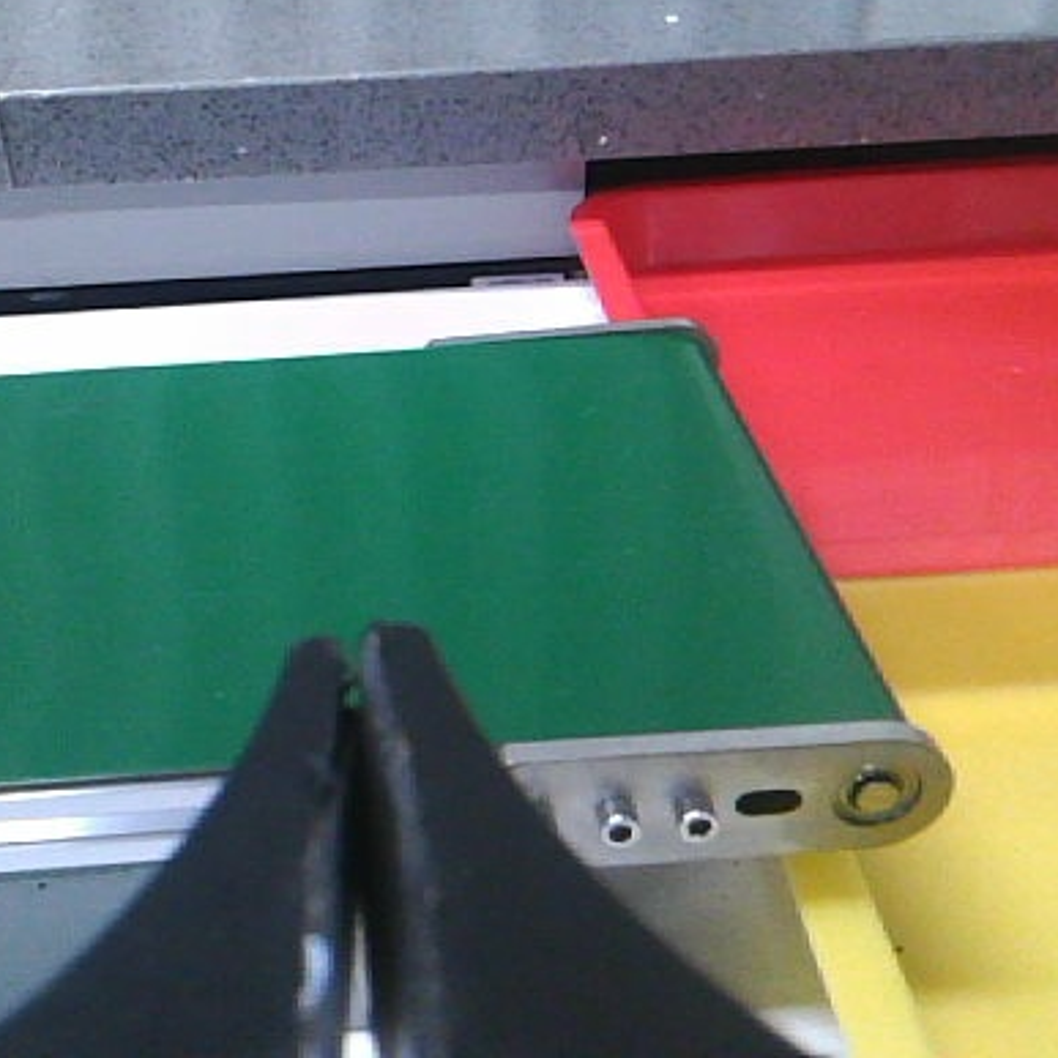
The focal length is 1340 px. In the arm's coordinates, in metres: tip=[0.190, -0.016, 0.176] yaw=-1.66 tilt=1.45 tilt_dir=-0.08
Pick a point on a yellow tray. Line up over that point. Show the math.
Yellow tray: at (1053, 919)
Going straight down, the gripper lands: below the picture
Gap right in the picture ≈ 0.126 m
Gap up in the picture ≈ 0.109 m
Picture right, in the arm's axes = (cos(yaw), sin(yaw)) = (cos(-1.66), sin(-1.66)) = (-0.089, -0.996)
Picture up, in the arm's axes = (-sin(yaw), cos(yaw)) = (0.996, -0.089)
Move = gap right × picture right + gap up × picture up = 0.126 × (-0.089, -0.996) + 0.109 × (0.996, -0.089) = (0.097, -0.135) m
New position = tip + move = (0.190, -0.016) + (0.097, -0.135) = (0.287, -0.151) m
Distance to move = √(0.097² + (-0.135)²) = 0.166 m
Lined up before moving (within 0.02 m)? 0.166 ≥ 0.02, so no
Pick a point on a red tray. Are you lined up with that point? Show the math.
Red tray: at (980, 354)
Going straight down, the gripper lands: below the picture
Gap right in the picture ≈ 0.203 m
Gap up in the picture ≈ 0.342 m
Picture right, in the arm's axes = (cos(yaw), sin(yaw)) = (cos(-1.66), sin(-1.66)) = (-0.089, -0.996)
Picture up, in the arm's axes = (-sin(yaw), cos(yaw)) = (0.996, -0.089)
Move = gap right × picture right + gap up × picture up = 0.203 × (-0.089, -0.996) + 0.342 × (0.996, -0.089) = (0.323, -0.233) m
New position = tip + move = (0.190, -0.016) + (0.323, -0.233) = (0.513, -0.249) m
Distance to move = √(0.323² + (-0.233)²) = 0.398 m
Lined up (within 0.02 m)? 0.398 ≥ 0.02, so no
